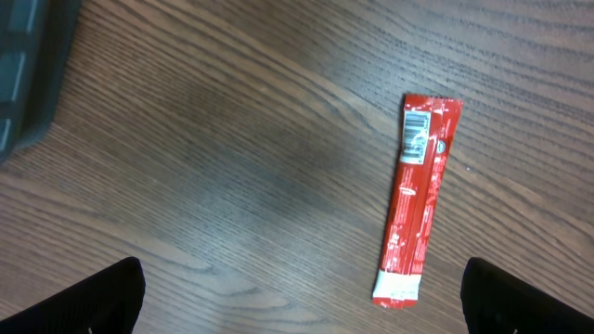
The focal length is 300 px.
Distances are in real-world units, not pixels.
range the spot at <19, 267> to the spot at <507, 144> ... 38 centimeters
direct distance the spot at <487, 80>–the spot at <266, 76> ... 14 centimeters
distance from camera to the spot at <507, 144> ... 20 centimeters
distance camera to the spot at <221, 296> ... 24 centimeters
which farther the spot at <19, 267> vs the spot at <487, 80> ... the spot at <19, 267>
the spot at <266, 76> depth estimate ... 19 centimeters
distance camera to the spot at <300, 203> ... 22 centimeters
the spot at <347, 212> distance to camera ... 22 centimeters
